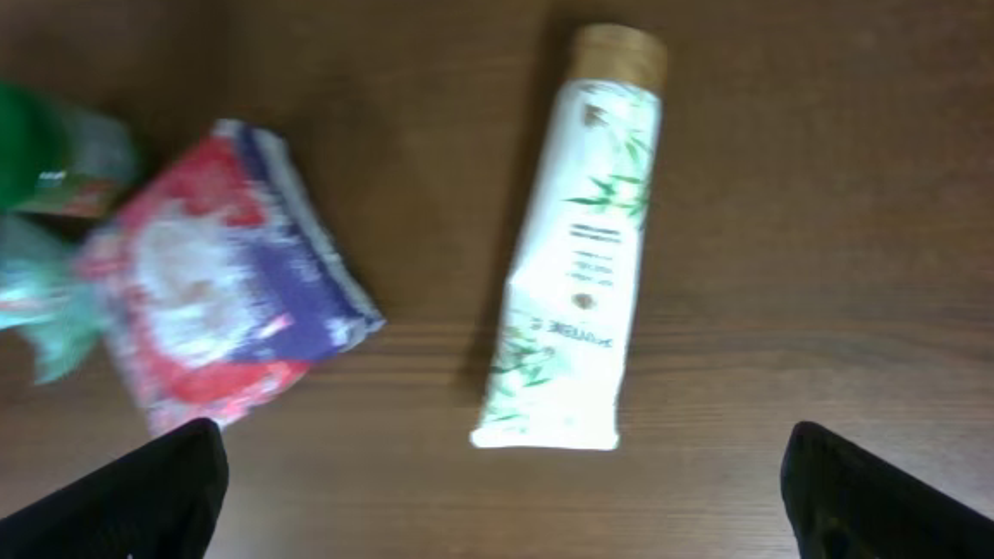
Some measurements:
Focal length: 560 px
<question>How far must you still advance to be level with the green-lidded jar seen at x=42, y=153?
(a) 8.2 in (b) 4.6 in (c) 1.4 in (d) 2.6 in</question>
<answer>(a)</answer>
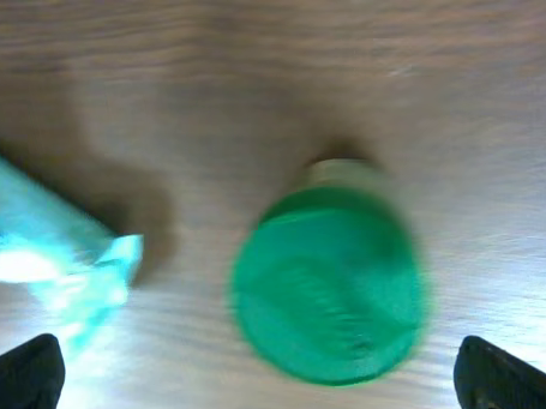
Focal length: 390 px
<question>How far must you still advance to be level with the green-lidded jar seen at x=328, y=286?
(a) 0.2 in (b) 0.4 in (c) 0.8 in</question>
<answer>(c)</answer>
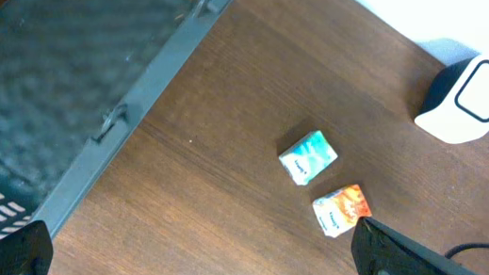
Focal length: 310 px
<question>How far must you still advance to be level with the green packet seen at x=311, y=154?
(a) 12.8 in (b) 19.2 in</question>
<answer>(a)</answer>
